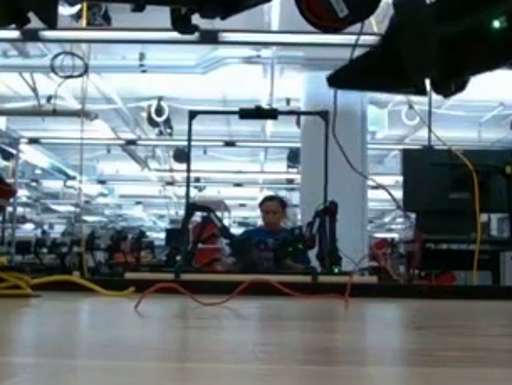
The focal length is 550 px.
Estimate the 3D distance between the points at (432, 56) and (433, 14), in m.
0.028
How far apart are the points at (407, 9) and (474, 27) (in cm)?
7.5
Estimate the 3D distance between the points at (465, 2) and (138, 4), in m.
0.243
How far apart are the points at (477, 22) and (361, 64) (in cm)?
9.0
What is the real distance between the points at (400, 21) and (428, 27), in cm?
1.9
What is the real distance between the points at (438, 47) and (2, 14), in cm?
30.7
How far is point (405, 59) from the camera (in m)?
0.364
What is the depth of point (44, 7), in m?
0.370
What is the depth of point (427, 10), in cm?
35.6
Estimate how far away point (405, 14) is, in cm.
36.0
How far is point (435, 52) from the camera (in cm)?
35.7
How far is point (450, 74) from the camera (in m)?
0.417
